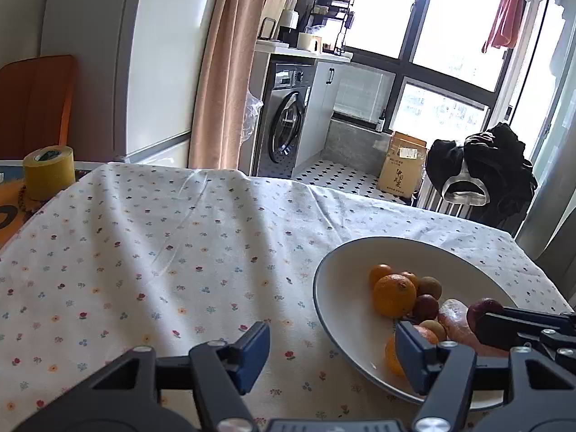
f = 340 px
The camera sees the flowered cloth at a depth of twelve inches.
